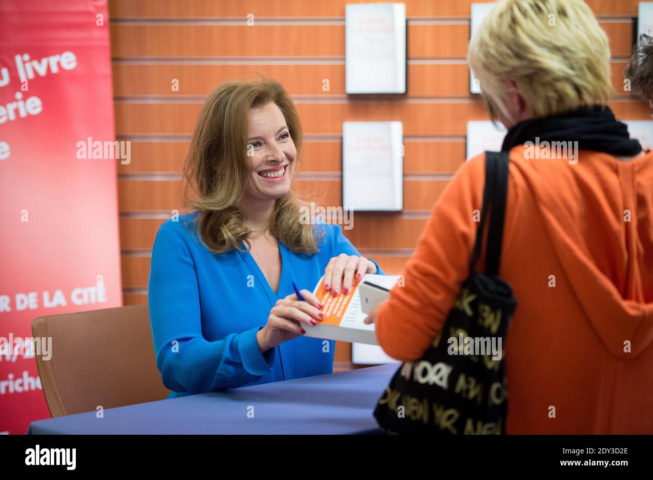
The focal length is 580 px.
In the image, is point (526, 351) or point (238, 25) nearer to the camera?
point (526, 351)

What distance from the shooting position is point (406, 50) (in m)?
3.60

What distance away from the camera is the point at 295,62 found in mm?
3691

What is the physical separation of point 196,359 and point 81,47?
2.44 meters

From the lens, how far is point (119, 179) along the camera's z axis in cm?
375

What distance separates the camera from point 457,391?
0.98 meters

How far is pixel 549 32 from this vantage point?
1003 mm

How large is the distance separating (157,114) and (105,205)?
73 centimetres

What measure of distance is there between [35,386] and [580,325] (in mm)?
3094

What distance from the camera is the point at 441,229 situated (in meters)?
0.97

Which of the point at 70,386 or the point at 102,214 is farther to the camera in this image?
the point at 102,214

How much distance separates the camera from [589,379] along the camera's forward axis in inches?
40.2

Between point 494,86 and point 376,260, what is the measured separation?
2722 millimetres

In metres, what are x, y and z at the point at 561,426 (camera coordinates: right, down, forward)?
(0.43, 0.34, 1.04)

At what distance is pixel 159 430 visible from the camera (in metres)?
1.30

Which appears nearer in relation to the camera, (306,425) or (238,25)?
(306,425)

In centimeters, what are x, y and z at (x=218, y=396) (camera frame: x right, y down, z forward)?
(-30, 43, 159)

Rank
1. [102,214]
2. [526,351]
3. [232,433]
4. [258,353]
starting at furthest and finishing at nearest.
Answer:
[102,214] → [258,353] → [232,433] → [526,351]

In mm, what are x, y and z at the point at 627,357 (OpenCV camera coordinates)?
(528, 206, 1013)

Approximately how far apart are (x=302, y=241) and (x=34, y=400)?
6.82ft

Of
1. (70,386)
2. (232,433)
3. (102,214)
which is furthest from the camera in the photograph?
(102,214)

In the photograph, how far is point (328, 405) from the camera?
1.49 m

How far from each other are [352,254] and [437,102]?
72.6 inches
